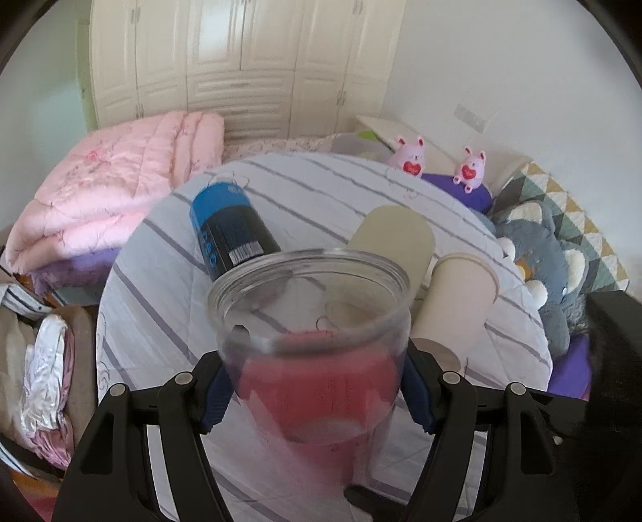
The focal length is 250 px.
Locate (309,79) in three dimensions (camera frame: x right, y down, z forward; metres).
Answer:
(-0.047, -1.375, 1.466)

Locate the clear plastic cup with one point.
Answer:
(311, 333)

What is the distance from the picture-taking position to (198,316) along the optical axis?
19.2 centimetres

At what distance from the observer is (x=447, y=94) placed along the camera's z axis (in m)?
1.084

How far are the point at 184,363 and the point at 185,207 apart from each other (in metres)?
0.201

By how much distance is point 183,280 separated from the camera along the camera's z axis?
0.213 meters

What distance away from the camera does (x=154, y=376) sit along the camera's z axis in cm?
14.9

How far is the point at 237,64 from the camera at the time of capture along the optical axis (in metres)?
1.235

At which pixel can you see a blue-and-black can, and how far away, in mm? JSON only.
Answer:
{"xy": [231, 233], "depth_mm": 182}

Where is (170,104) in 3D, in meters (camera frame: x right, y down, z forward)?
(-1.049, -1.160, 1.278)

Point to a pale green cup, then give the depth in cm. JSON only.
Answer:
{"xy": [395, 237], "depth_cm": 19.3}

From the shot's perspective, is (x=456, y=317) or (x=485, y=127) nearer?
(x=456, y=317)

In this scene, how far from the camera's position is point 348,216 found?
0.305 metres

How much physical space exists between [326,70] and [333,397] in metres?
2.023

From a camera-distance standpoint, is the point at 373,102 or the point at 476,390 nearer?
the point at 476,390

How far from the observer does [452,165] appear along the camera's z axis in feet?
3.826

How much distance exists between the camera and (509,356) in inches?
7.66

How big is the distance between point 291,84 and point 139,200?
1487mm

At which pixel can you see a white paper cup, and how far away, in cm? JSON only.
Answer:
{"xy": [458, 297], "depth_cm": 17.2}

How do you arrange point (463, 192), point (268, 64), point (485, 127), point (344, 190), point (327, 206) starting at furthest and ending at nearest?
1. point (268, 64)
2. point (485, 127)
3. point (463, 192)
4. point (344, 190)
5. point (327, 206)

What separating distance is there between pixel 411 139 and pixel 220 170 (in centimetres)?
54.4
